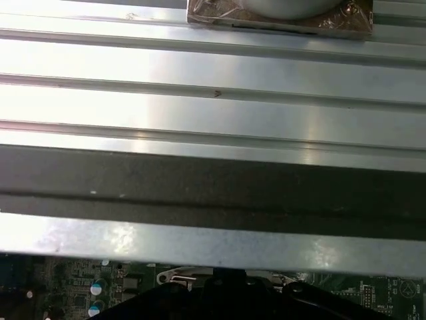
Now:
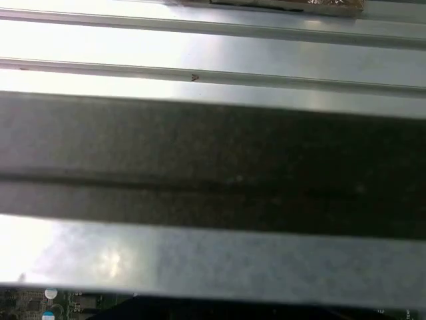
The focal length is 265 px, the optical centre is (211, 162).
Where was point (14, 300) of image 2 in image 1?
[61, 296]
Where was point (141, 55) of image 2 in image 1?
[169, 74]
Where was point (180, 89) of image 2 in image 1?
[202, 104]
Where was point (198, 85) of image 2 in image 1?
[220, 101]
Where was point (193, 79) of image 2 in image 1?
[216, 95]
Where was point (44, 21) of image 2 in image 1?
[81, 43]
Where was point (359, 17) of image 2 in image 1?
[367, 39]
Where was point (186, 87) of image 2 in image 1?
[208, 102]
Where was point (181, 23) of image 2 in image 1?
[205, 44]
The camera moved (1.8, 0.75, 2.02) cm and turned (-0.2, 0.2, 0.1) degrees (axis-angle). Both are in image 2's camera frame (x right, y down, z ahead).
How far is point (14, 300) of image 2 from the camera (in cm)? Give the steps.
In image 1: (61, 296)
Lens distortion: small
Without the rotation = (61, 296) rotated by (0.2, -0.2, -0.1) degrees = (60, 295)
Shift in x = 60 - 14 = 46 px
Pixels from centre = 60 - 211 = -151 px
Depth = (focal length · move right - pixels from centre · move ahead) / shift = (265 · 1.8 - (-151) · 2.02) / 46 = (477 - (-305.02)) / 46 = 782.02 / 46 = 17.0 cm
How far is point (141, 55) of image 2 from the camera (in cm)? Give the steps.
In image 1: (169, 74)
Lens distortion: small
Without the rotation = (169, 74) rotated by (0.2, -0.2, -0.1) degrees = (168, 73)
Shift in x = 168 - 141 = 27 px
Pixels from centre = 168 - 211 = -43 px
Depth = (focal length · move right - pixels from centre · move ahead) / shift = (265 · 1.8 - (-43) · 2.02) / 27 = (477 - (-86.86)) / 27 = 563.86 / 27 = 20.9 cm
